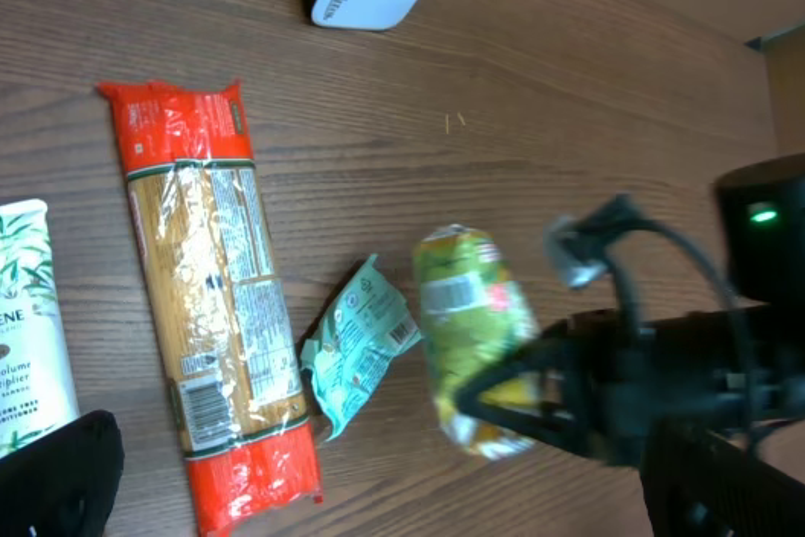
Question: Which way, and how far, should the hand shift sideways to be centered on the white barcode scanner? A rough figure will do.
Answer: 30 mm to the left

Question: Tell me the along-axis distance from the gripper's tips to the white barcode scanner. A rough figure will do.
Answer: 377 mm

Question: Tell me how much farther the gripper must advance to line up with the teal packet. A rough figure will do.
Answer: 243 mm

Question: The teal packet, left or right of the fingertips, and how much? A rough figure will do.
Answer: 5 mm to the left

